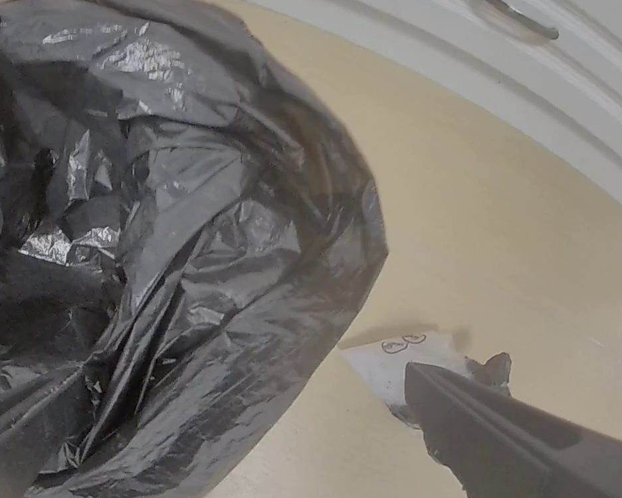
camera range to pixel <386, 92>: 46 cm
farther one between pixel <537, 193> and pixel <392, 362>: Pixel <537, 193>
pixel <501, 58> camera range: 39 cm
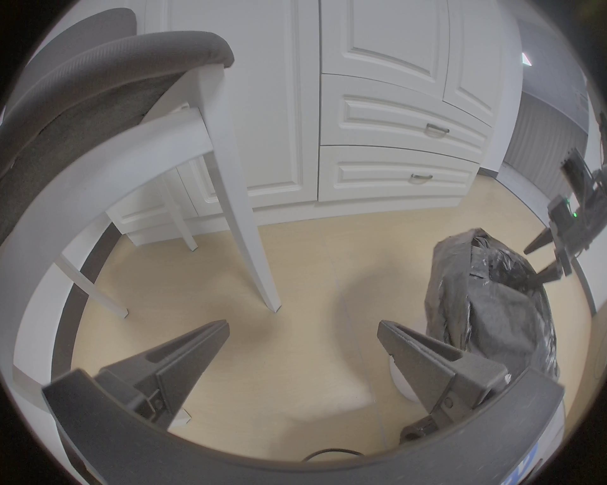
camera range to pixel <208, 264>: 46 cm
farther one between pixel <160, 225> and pixel <260, 112>: Pixel <160, 225>
pixel <173, 248> camera range: 51 cm
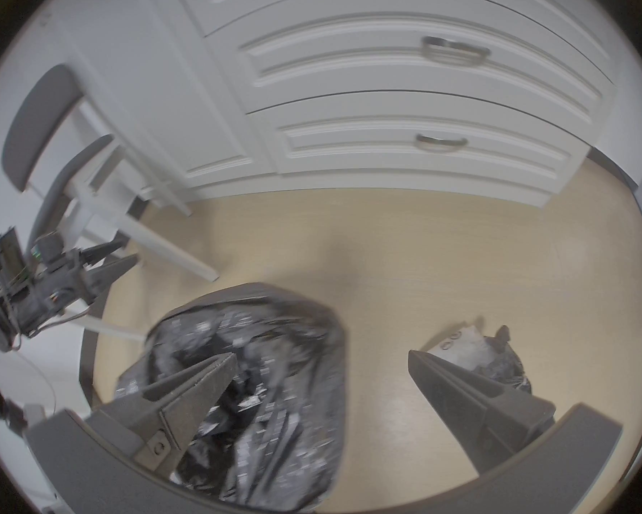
camera range to pixel <485, 228>: 37 cm
farther one between pixel <417, 221> and pixel <210, 255>: Pixel <210, 255>
pixel <478, 162> camera range: 32 cm
